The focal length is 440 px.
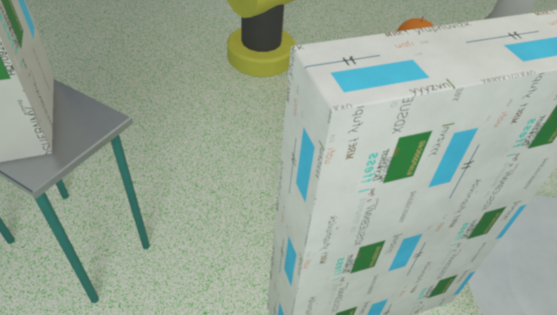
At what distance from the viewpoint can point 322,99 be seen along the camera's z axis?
205 mm

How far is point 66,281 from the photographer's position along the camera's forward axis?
46.4cm

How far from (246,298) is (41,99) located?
275 mm

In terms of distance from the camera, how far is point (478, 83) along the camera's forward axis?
0.719ft

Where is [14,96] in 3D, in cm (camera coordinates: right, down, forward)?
(-17.0, -4.0, 28.4)

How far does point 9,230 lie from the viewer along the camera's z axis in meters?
0.48

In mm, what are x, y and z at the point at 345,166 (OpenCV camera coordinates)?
(35, 5, 232)

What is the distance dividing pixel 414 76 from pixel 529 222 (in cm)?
42.1

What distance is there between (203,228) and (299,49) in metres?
0.34

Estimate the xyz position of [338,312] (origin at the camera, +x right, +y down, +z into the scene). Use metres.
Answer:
(0.052, 0.135, 0.383)

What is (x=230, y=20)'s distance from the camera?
851mm

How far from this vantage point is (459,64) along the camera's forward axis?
229 mm

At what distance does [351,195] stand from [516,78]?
105 millimetres

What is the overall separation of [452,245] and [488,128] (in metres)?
0.14

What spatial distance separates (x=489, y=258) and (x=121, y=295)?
16.03 inches

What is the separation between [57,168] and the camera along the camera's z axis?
31.6 centimetres

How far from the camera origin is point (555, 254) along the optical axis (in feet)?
1.71

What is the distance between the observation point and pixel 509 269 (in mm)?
502
